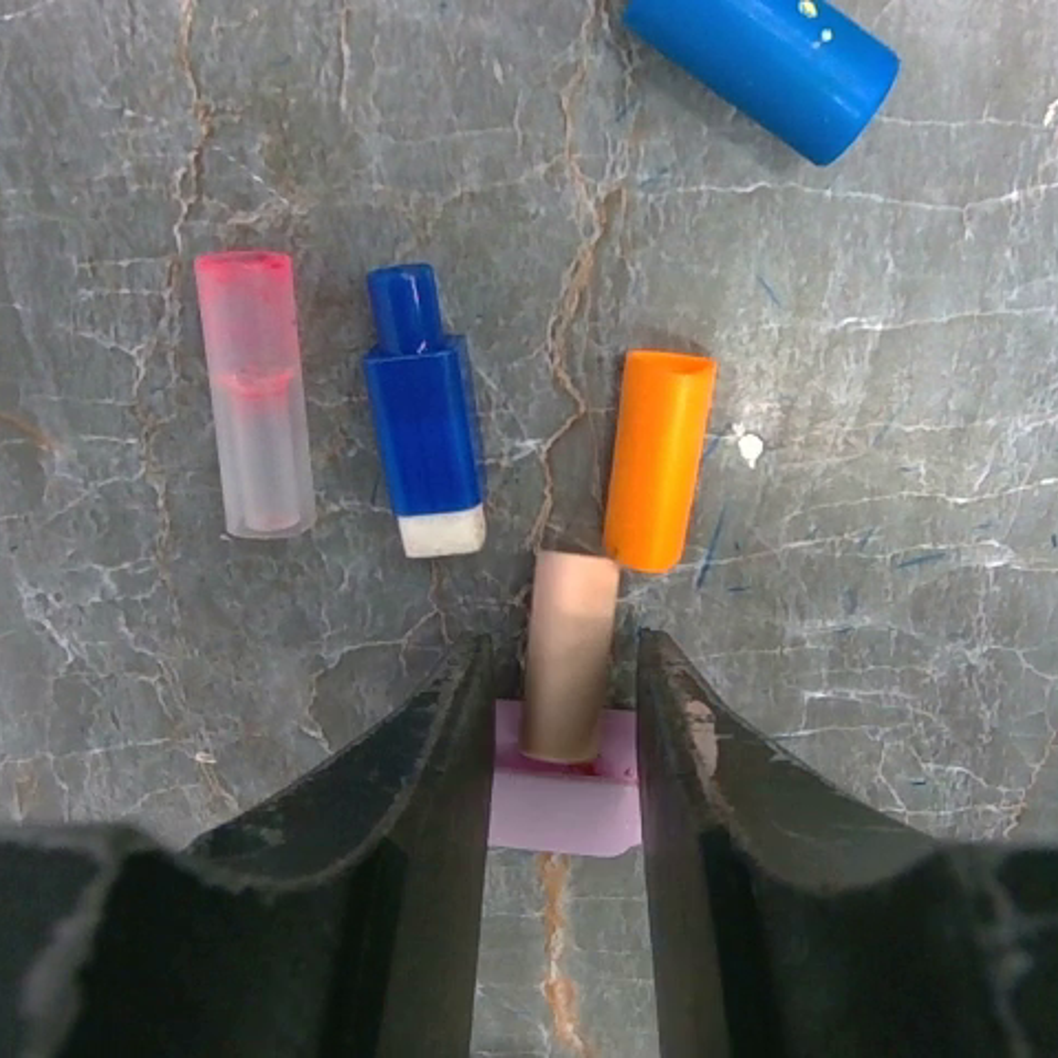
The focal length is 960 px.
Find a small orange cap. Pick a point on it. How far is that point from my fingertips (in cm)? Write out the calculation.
Where the fingertips would meet: at (564, 651), depth: about 14.9 cm
Small orange cap: at (668, 380), depth: about 12.8 cm
Ahead = object depth - fingertip depth = 12.8 - 14.9 = -2.1 cm
Right of the fingertips: about 1.4 cm
Down from the fingertips: about -3.9 cm
Distance = sqrt(ahead^2 + right^2 + down^2) = sqrt((-2.1)^2 + 1.4^2 + (-3.9)^2) = 4.6 cm
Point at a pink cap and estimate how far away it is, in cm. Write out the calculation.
Position in the image: (247, 276)
Edge pixels: (242, 252), (269, 537)
Apparent span = sqrt((269 - 242)^2 + (537 - 252)^2) = 286 px
Physical span: about 3.9 cm
Distance from the camera = focal length * physical span / apparent span = 960 * 3.9 / 286 = 13.1 cm
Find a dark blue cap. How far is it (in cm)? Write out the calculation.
Position in the image: (415, 364)
Edge pixels: (399, 265), (441, 513)
Apparent span = sqrt((441 - 399)^2 + (513 - 265)^2) = 252 px
Physical span: about 3.3 cm
Distance from the camera = focal length * physical span / apparent span = 960 * 3.3 / 252 = 12.6 cm
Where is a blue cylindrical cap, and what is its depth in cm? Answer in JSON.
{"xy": [799, 67], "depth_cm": 10.9}
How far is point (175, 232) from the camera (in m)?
0.130
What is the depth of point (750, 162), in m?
0.125
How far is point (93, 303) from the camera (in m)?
0.133
